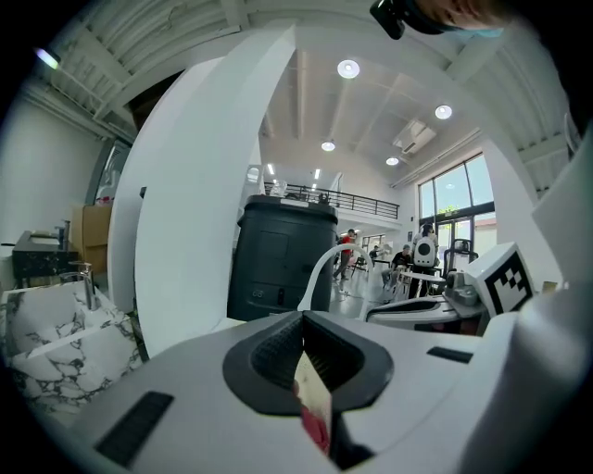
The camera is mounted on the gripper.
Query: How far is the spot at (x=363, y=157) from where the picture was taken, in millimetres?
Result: 5222 mm
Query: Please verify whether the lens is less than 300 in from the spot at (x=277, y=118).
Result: yes
